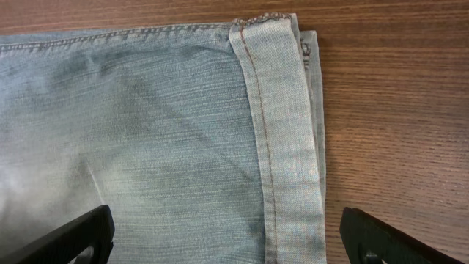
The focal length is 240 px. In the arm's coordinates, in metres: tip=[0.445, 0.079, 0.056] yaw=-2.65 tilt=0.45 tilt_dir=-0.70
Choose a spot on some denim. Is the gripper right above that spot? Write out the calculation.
Denim: at (162, 118)
Spot straight below the gripper: (249, 183)
Offset right in the picture ≈ -0.063 m
Offset up in the picture ≈ 0.044 m
Picture right, in the arm's axes = (cos(yaw), sin(yaw)) = (cos(-2.65), sin(-2.65)) = (-0.882, -0.472)
Picture up, in the arm's axes = (-sin(yaw), cos(yaw)) = (0.472, -0.882)
Move = offset right * picture right + offset up * picture up = -0.063 * (-0.882, -0.472) + 0.044 * (0.472, -0.882) = (0.076, -0.009) m
Target = tip + move = (0.445, 0.079) + (0.076, -0.009) = (0.521, 0.070) m
Length of the move = sqrt(0.076^2 + (-0.009)^2) = 0.077 m
Lined up (within 0.02 m)? 0.077 >= 0.02, so no
